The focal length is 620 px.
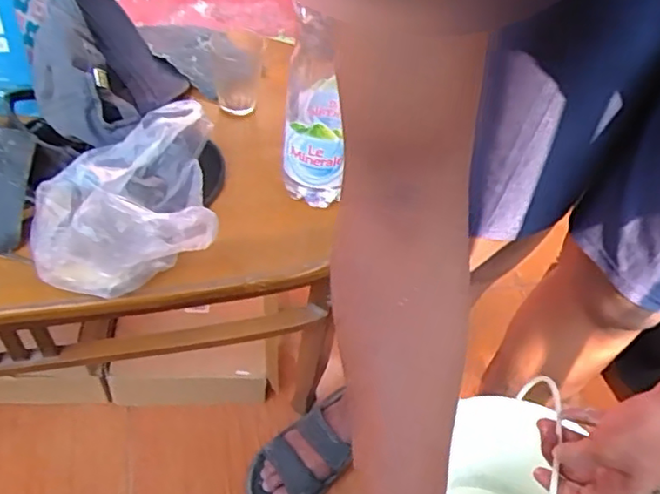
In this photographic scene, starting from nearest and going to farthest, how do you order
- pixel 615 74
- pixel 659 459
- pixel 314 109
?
pixel 659 459
pixel 615 74
pixel 314 109

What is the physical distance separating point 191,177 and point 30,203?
0.167m

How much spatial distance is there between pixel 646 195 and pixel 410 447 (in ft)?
1.125

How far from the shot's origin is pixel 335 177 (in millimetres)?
661

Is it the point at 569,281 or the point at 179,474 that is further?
the point at 179,474

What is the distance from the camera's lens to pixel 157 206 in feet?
2.038

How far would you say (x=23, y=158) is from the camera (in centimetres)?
63.5

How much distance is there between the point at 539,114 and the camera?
52.7 centimetres

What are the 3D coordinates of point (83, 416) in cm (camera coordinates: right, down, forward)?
(-39.7, 27.3, 96.8)

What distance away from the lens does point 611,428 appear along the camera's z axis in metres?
0.446

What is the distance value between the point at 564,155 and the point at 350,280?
276mm

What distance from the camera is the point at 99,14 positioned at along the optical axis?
76.6 centimetres

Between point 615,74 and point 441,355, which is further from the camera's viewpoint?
point 615,74

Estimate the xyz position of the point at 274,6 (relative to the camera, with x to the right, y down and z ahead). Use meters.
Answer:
(-0.147, -0.634, 1.653)

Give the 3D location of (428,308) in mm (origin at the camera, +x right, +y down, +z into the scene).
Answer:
(61, 38, 382)

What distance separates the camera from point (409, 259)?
38.3 cm

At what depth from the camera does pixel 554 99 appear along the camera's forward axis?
51.8 centimetres

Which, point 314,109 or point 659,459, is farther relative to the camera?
point 314,109

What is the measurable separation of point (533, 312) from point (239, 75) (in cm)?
47.0

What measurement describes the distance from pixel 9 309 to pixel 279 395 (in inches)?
21.30

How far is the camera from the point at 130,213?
510 mm

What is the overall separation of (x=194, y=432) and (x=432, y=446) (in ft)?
2.354

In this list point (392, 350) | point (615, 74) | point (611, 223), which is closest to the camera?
point (392, 350)
